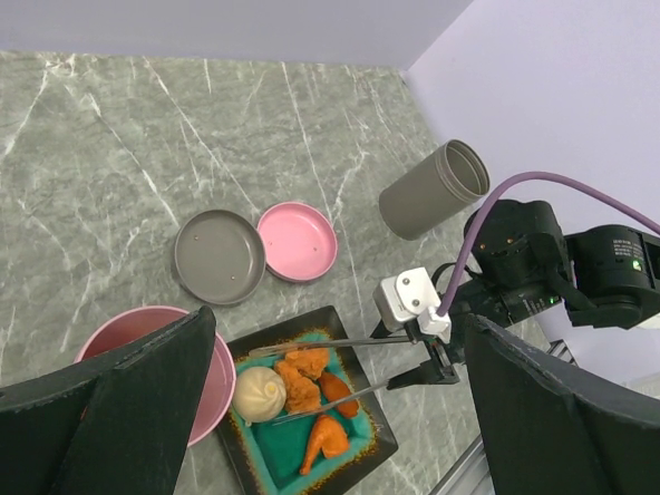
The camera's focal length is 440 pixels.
How far forward is the grey round dish at (x=219, y=251), measured from the fingertips along where the gripper points, in centimetres? Just the number. -> 26.7
What's the along-axis gap between the gripper tips and the teal plate at (x=265, y=452), in centimetres? Just the number. -> 6.5
How far left or right should I steer the arm to line up with the grey round dish at (x=219, y=251), in centimetres? Just the number. Use signs: + is right. -> -16.1
Is the teal plate at (x=265, y=452) on the gripper's right or left side? -> left
